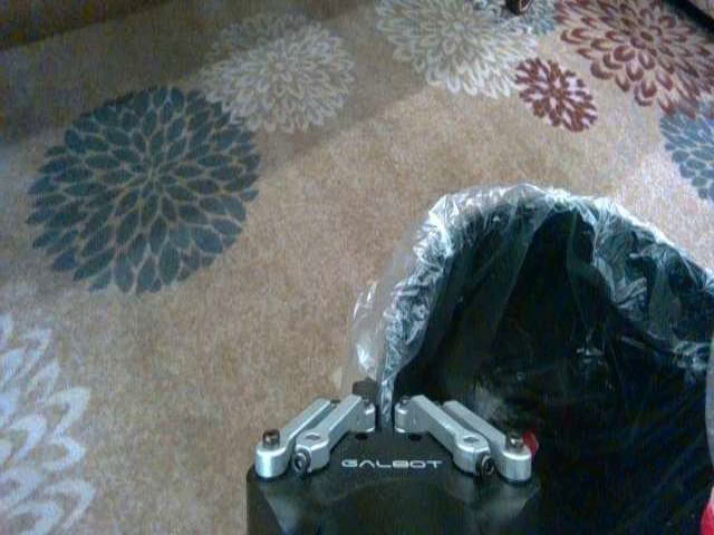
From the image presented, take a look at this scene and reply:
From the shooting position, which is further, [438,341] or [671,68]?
[671,68]

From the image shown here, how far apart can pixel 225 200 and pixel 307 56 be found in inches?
13.88

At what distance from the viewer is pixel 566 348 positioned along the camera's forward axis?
0.821 ft

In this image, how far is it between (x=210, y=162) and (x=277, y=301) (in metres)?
0.255

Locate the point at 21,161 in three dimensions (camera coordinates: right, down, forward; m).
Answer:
(-0.577, -0.136, 0.611)

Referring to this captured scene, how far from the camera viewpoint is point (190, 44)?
31.11 inches

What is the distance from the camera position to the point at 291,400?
1.667 feet

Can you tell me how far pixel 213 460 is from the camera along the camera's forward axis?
0.465 m

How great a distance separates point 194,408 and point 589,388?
45.9 centimetres

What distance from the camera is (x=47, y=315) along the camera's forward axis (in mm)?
511

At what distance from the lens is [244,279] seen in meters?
0.576

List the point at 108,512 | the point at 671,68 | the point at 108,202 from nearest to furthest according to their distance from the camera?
the point at 108,512, the point at 108,202, the point at 671,68

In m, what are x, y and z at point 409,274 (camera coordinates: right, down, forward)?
(0.024, 0.002, 0.185)

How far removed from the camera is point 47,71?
701mm

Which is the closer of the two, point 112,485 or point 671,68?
point 112,485

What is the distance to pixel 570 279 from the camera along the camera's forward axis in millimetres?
230

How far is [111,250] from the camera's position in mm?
566

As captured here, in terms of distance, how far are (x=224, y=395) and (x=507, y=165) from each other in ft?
2.079

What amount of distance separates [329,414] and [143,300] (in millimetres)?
499

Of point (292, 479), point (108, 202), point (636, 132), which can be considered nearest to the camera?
point (292, 479)

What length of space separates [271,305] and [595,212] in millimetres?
454

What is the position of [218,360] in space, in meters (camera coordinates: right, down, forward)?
(-0.207, 0.099, 0.518)

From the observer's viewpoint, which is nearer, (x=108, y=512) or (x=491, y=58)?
(x=108, y=512)
